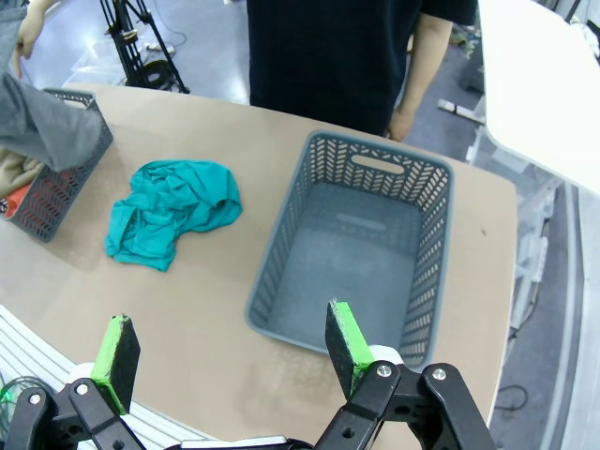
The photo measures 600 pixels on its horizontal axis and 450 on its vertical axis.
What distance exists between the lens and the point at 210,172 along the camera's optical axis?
0.560 meters

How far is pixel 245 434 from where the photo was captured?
0.422m

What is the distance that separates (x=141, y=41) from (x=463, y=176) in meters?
2.555

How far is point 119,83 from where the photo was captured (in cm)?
180.5

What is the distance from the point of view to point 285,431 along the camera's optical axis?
0.424 m

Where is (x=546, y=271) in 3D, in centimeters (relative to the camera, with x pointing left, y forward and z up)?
(-122.3, 137.9, -19.4)

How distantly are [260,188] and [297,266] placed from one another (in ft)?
0.517

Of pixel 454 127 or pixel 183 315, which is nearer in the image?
pixel 183 315

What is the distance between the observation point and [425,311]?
1.333 ft

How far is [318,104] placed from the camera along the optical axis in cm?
69.2

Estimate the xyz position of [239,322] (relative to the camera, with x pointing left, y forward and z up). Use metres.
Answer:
(0.091, 0.490, -0.133)

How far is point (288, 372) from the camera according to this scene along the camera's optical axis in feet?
1.507

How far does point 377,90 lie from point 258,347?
532 mm

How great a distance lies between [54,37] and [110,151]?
3245mm

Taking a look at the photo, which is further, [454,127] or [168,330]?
[454,127]

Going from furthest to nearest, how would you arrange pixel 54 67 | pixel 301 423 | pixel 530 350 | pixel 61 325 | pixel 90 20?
pixel 90 20, pixel 54 67, pixel 530 350, pixel 61 325, pixel 301 423

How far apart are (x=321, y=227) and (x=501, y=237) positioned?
12.79 inches

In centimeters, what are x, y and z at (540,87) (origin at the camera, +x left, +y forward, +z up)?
(-67.9, 73.0, 41.0)

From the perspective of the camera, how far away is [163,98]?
687 mm

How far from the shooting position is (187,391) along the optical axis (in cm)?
44.6

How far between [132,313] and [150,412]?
6.39 inches

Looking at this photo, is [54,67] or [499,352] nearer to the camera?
[499,352]

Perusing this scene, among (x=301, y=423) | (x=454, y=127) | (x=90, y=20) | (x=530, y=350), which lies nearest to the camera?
(x=301, y=423)
